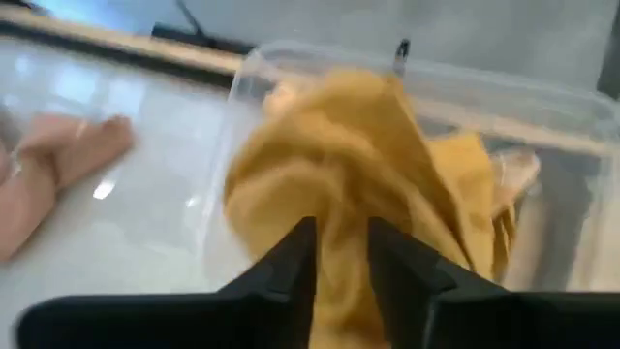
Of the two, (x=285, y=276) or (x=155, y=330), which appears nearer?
(x=155, y=330)

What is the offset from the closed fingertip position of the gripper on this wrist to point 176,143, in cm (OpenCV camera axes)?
(-18.8, -5.9, 29.6)

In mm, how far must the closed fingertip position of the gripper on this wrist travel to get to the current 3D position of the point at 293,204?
61

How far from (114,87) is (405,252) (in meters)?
0.481

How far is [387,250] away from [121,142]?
418mm

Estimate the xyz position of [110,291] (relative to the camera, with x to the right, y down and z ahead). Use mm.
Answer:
(-262, 148, 402)

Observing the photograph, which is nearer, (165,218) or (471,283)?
(471,283)

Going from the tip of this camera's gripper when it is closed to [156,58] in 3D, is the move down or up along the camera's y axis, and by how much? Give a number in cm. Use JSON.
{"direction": "up", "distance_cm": 17.3}

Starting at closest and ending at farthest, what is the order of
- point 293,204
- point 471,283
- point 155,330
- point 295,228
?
point 155,330 < point 471,283 < point 295,228 < point 293,204

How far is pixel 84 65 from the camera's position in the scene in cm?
44.2

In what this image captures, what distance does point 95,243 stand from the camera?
1.350 ft

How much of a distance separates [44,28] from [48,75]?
0.226 ft

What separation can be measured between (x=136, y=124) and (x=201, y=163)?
0.111m

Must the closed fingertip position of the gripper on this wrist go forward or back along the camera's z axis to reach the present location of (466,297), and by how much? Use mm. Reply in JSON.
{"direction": "back", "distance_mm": 52}

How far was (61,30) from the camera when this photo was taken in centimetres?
44.7

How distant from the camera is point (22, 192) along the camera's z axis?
39.6cm

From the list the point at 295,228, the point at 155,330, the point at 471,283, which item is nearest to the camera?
the point at 155,330

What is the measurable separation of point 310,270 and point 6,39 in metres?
0.646

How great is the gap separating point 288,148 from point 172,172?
290mm

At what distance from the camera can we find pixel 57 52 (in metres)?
0.452

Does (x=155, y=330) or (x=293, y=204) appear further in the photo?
(x=293, y=204)

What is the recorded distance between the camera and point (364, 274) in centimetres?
15.6

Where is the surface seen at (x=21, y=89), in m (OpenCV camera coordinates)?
(-0.428, -0.126, 0.457)

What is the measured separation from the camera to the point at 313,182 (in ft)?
0.517

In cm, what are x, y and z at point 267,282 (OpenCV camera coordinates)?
(-0.9, 2.1, 6.2)

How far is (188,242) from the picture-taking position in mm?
390

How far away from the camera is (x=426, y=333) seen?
0.063 m
